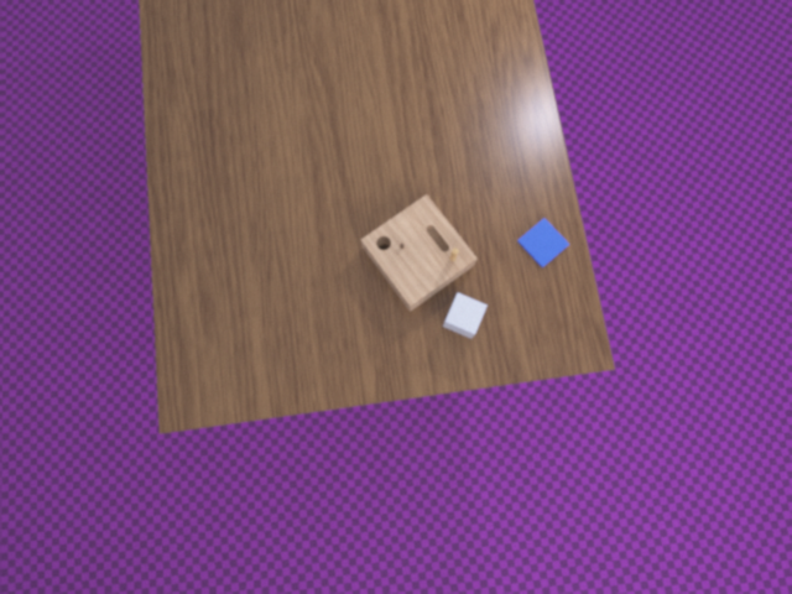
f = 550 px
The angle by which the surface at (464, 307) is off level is 0 deg.
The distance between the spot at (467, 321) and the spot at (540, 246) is 201 mm.
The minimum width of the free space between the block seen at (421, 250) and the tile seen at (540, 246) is 90 mm.
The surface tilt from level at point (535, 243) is 0 deg.
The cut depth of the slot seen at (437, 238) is 18 mm.
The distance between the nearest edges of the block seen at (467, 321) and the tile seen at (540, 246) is 130 mm.
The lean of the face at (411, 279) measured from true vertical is 90 deg.
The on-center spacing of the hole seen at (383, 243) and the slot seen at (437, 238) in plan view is 91 mm.
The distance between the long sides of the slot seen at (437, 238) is 15 mm.
